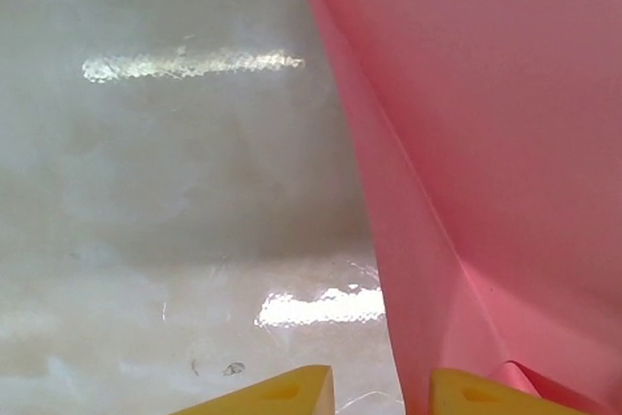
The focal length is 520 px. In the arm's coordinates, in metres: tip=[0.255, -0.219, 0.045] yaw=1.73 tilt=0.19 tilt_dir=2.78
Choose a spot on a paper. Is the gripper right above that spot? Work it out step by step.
Paper: at (558, 149)
Going straight down, the gripper lands at: (369, 301)
Offset right in the picture ~ 0.042 m
Offset up in the picture ~ 0.039 m
Picture right, in the arm's axes = (cos(yaw), sin(yaw)) = (cos(1.73), sin(1.73)) = (-0.159, 0.987)
Picture up, in the arm's axes = (-sin(yaw), cos(yaw)) = (-0.987, -0.159)
Move = offset right * picture right + offset up * picture up = 0.042 * (-0.159, 0.987) + 0.039 * (-0.987, -0.159) = (-0.045, 0.035) m
New position = tip + move = (0.255, -0.219) + (-0.045, 0.035) = (0.210, -0.184) m
Distance to move = sqrt((-0.045)**2 + 0.035**2) = 0.057 m
Lined up (within 0.02 m)? 0.057 >= 0.02, so no
